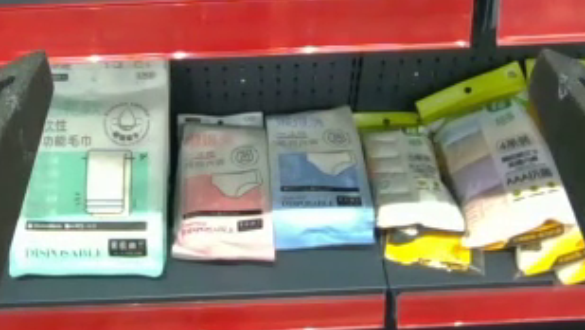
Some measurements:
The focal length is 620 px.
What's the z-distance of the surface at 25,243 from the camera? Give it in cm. Estimated at 70.0 centimetres.
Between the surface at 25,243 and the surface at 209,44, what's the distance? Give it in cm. They're about 43.6 centimetres apart.
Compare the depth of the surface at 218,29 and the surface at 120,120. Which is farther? The surface at 120,120.
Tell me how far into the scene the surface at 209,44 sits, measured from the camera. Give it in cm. Approximately 38.3 centimetres.
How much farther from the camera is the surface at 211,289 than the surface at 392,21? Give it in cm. Around 32.7 centimetres deeper.
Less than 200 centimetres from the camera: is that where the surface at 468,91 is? yes
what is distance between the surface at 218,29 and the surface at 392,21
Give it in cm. About 10.8 centimetres apart.
